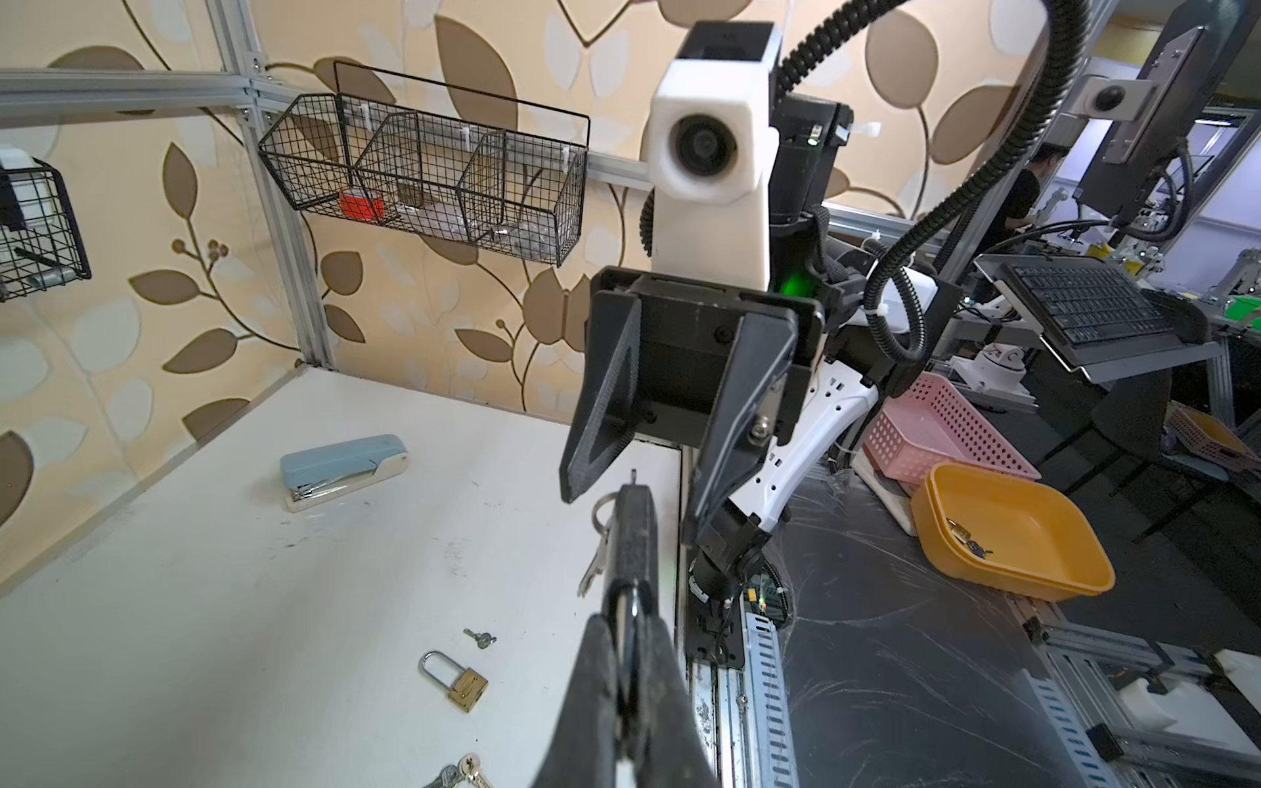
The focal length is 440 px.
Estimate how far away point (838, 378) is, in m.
0.487
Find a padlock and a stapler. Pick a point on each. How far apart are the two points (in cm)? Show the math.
Padlock: pixel (466, 691), depth ~ 44.7 cm
Stapler: pixel (326, 471), depth ~ 58.0 cm
Offset across the image ~ 30.0 cm
Depth offset = 58.0 - 44.7 = 13.3 cm
Straight-line distance = sqrt(offset across the image**2 + depth offset**2) = sqrt(30.0**2 + 13.3**2) = 32.8 cm
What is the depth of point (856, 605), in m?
0.606
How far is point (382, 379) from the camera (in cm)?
89.6
